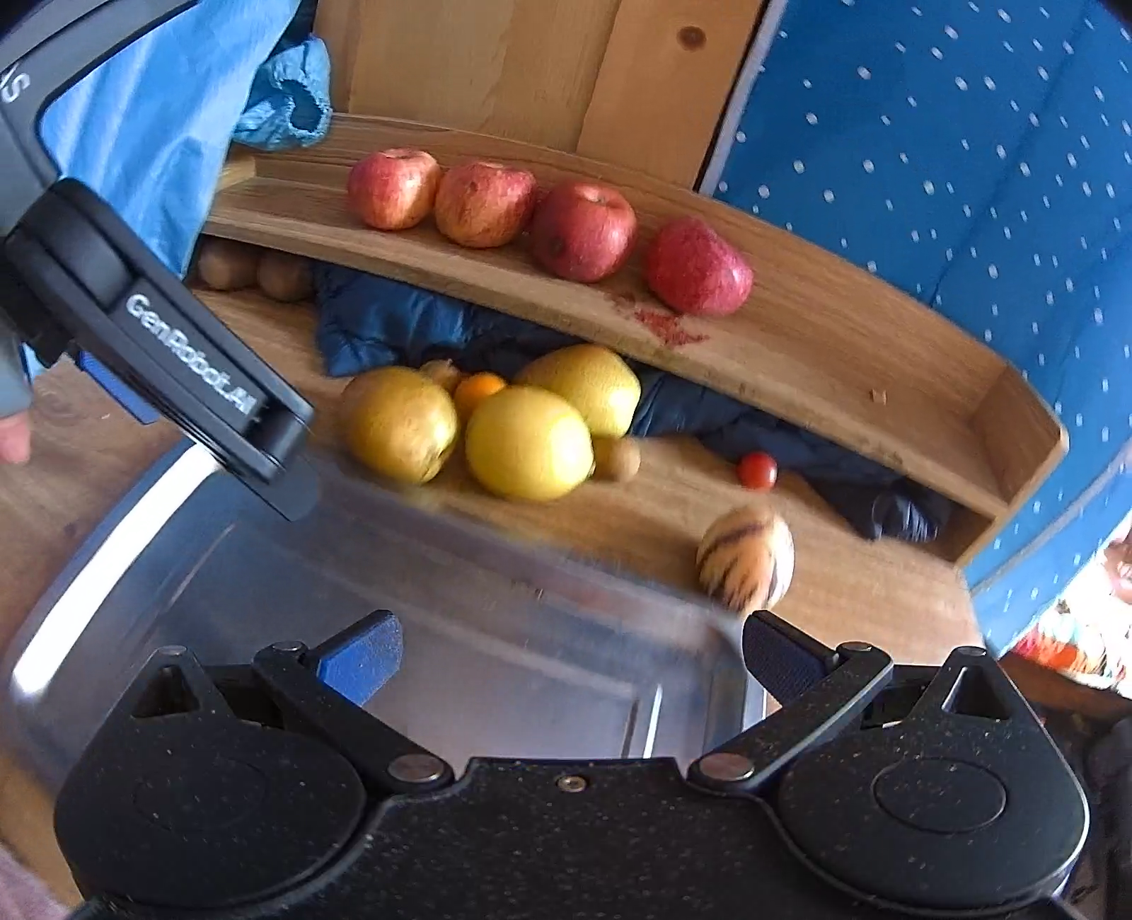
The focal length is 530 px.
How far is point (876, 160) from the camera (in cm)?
26.1
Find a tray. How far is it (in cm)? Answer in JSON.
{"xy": [495, 637], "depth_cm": 21.4}
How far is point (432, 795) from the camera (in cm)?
5.2
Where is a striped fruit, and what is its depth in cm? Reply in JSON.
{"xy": [746, 559], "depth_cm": 23.2}
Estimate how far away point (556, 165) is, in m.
0.32
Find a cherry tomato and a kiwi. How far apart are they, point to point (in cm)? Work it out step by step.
Cherry tomato: at (757, 470), depth: about 32.0 cm
Kiwi: at (617, 456), depth: about 28.6 cm
Offset across the image: about 9.3 cm
Depth offset = 32.0 - 28.6 = 3.4 cm
Total distance = sqrt(offset across the image^2 + depth offset^2) = sqrt(9.3^2 + 3.4^2) = 9.9 cm
